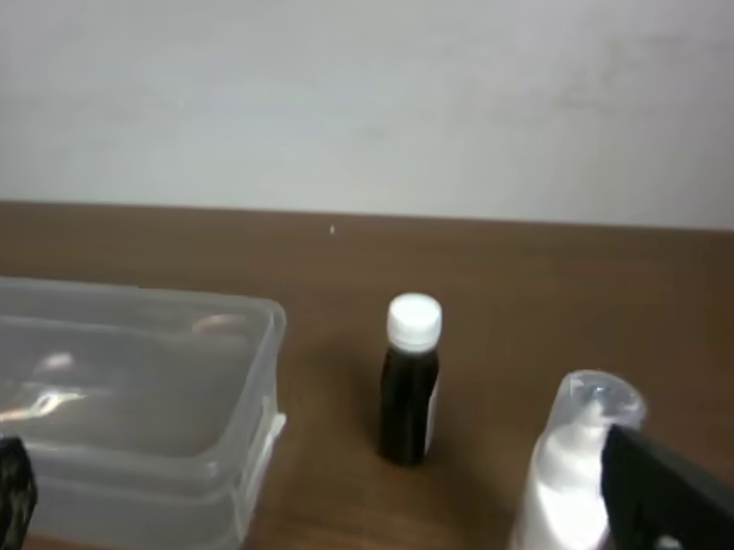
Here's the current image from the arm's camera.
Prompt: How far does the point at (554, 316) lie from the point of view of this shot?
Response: 500 millimeters

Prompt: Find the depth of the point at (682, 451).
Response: 380 millimeters

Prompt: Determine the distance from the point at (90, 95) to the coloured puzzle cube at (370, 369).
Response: not visible

